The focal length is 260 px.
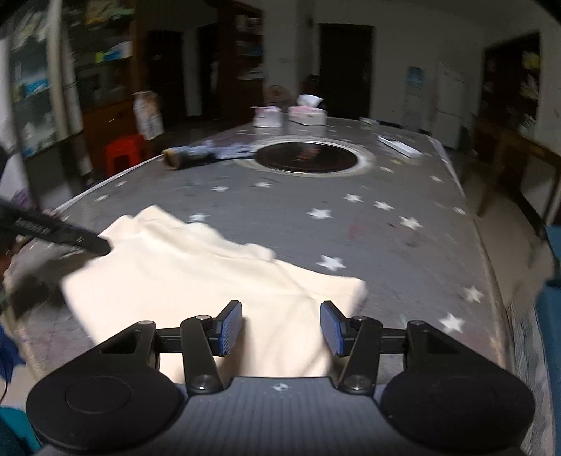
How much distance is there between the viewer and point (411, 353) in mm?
64

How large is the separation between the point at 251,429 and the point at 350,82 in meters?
5.139

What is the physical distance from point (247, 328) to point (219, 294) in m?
0.040

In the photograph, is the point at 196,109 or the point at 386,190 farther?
the point at 196,109

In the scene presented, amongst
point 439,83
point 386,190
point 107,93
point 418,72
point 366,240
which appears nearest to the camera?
point 366,240

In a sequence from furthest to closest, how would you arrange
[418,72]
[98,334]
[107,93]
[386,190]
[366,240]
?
[418,72], [107,93], [386,190], [366,240], [98,334]

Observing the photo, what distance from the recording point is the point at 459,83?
9.347 feet

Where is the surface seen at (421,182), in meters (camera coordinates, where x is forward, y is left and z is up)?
(0.445, -0.276, 0.118)

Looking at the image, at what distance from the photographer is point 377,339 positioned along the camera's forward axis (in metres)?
0.080

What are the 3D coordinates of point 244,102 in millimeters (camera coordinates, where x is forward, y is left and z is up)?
(3647, 566, 2190)

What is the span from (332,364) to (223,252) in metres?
0.141

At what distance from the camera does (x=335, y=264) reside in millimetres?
255

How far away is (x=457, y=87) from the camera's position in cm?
291.0

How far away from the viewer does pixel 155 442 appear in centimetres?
3.2

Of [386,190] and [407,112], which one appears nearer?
[386,190]

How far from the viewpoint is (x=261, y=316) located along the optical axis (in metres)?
0.182

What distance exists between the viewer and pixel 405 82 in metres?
3.590

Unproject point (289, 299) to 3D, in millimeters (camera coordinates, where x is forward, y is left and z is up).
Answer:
(190, -7, -42)

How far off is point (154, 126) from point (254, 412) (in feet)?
8.166

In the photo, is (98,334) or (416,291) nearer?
(98,334)

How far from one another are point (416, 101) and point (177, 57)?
14.988ft

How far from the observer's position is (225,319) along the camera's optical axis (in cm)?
10.8

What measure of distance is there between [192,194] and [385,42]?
496.2 cm
